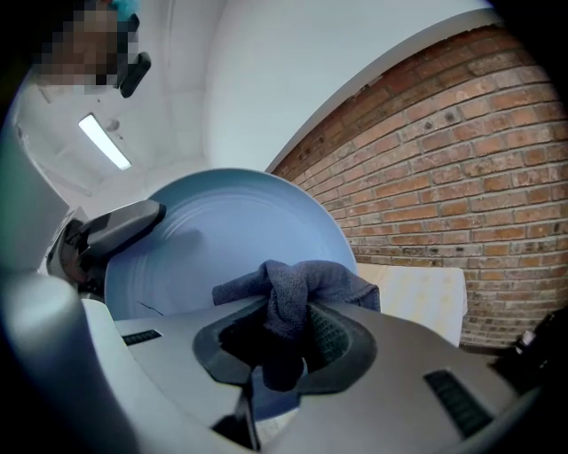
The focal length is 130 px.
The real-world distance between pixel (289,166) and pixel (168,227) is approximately 0.928 m.
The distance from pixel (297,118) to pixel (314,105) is 0.112 m.
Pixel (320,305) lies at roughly 0.082 m from the camera.
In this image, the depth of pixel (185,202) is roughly 0.134 m.
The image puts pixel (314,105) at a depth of 0.422 m.
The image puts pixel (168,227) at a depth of 0.126 m.
